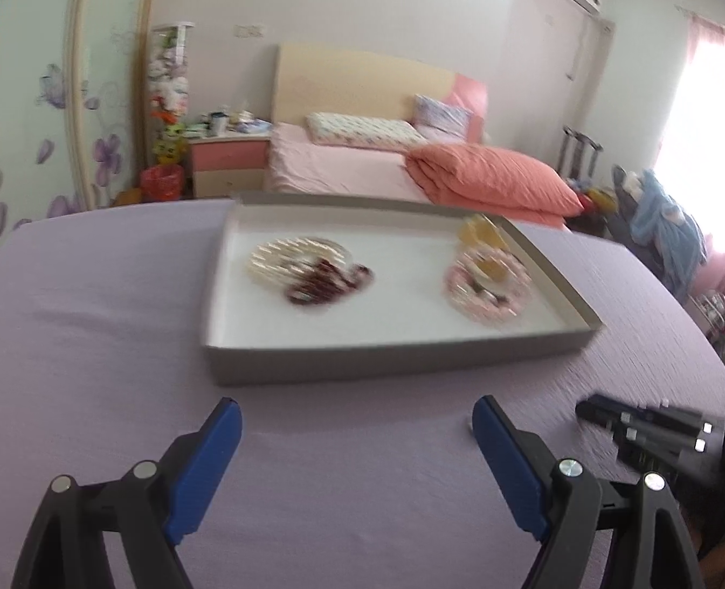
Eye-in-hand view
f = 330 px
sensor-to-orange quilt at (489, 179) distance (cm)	113
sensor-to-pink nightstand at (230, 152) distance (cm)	164
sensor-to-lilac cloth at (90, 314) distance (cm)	20
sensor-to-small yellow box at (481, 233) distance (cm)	36
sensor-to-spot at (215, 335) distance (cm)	20
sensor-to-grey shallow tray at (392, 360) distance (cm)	20
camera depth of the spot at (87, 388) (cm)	15
